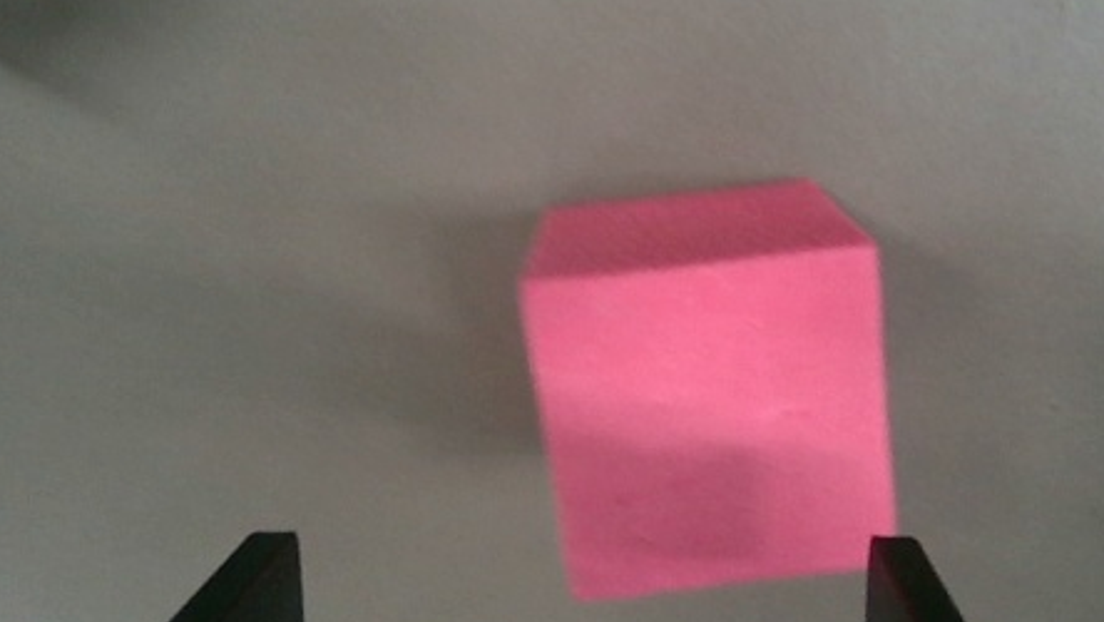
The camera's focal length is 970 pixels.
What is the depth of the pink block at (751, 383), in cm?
16.6
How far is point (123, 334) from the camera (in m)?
0.222
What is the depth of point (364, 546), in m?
0.235
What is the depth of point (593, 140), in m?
0.213
